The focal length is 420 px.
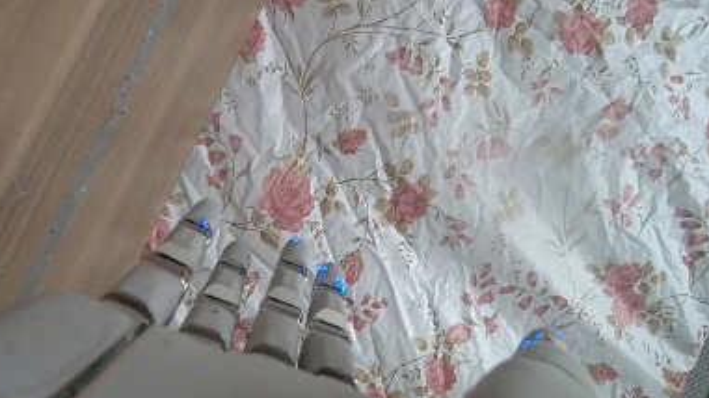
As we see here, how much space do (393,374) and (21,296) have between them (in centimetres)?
46.5

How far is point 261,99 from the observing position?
58.4cm

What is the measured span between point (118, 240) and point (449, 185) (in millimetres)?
440

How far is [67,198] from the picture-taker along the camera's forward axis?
0.276 m

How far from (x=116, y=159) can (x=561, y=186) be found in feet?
1.958

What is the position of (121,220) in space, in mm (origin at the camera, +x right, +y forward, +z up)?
(-235, 397, -19)

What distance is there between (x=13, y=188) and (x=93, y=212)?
0.116 m

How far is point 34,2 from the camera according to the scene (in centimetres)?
18.3

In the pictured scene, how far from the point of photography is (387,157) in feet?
2.007

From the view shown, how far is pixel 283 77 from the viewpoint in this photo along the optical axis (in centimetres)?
59.7

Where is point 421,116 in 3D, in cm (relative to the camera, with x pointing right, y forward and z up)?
(9.0, 62.0, 10.4)

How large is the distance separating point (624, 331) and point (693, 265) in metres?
0.135

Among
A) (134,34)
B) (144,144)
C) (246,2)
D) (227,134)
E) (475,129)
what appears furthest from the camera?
(475,129)

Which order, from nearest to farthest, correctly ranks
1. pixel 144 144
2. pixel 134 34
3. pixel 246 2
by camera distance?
pixel 134 34 → pixel 144 144 → pixel 246 2

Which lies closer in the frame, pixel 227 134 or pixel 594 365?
pixel 227 134

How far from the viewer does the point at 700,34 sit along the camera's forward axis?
0.710 meters

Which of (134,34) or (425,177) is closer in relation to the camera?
(134,34)

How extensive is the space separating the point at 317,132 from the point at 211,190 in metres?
0.166

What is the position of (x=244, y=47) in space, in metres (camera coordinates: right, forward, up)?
(-0.152, 0.583, 0.188)

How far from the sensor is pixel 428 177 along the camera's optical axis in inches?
24.37

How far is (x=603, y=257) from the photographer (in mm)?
672

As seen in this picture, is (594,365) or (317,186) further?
(594,365)

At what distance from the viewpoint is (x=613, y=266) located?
2.212 ft
